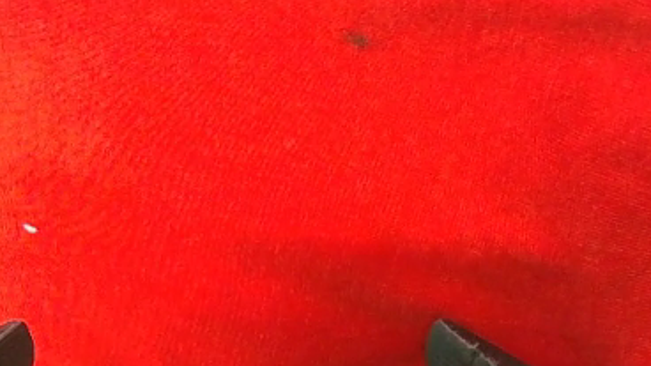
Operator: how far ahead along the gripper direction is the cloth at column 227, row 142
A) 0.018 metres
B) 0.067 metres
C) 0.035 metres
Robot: C) 0.035 metres
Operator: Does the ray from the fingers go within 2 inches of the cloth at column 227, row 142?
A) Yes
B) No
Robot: A) Yes
